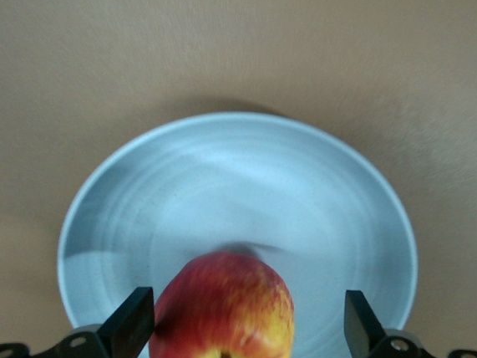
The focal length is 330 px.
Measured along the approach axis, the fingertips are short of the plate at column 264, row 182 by 2.2 cm.
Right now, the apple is 3.7 cm from the gripper tips.
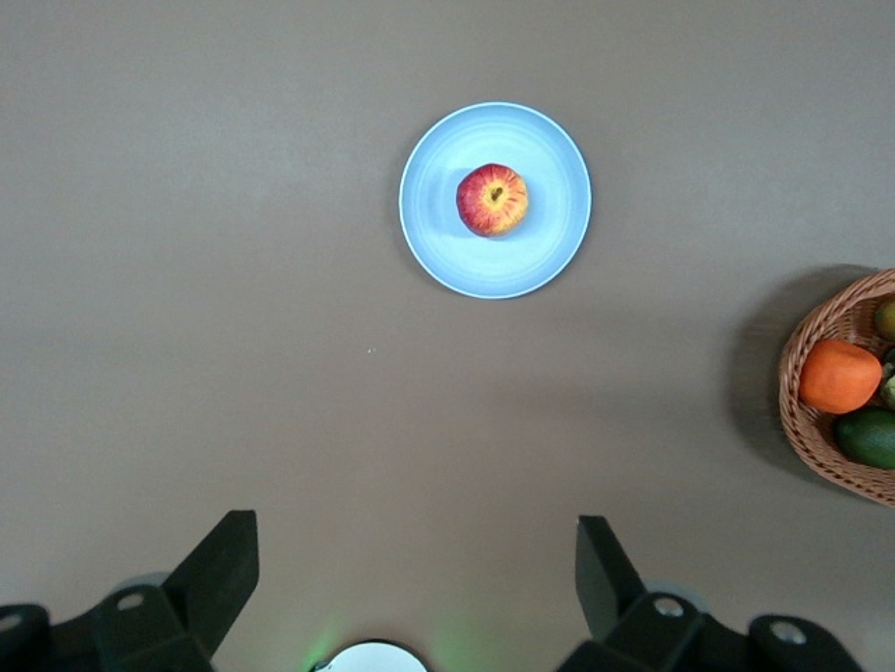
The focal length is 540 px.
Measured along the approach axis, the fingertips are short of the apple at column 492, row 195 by 36.5 cm.
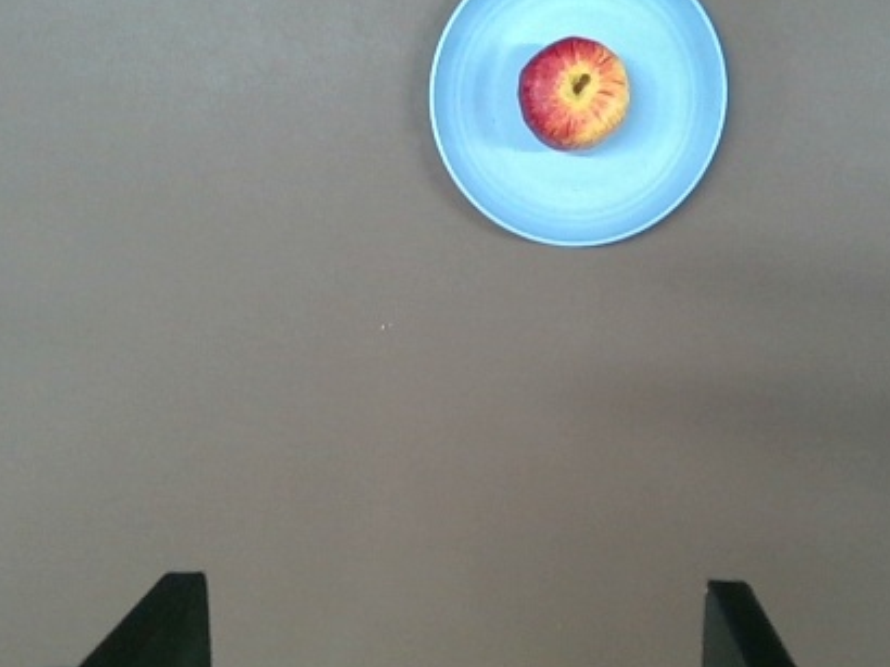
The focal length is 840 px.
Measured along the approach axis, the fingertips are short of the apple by 36.7 cm.
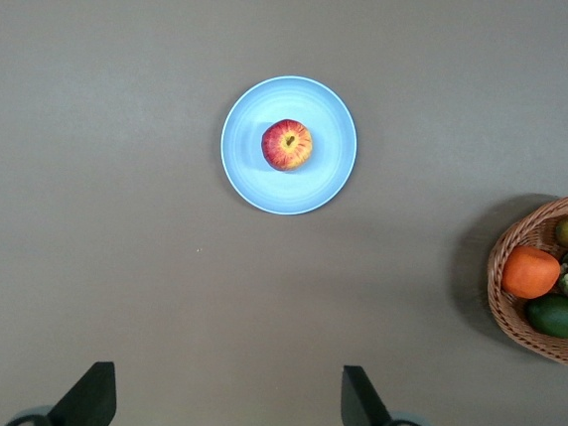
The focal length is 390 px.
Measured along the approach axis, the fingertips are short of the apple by 36.8 cm.
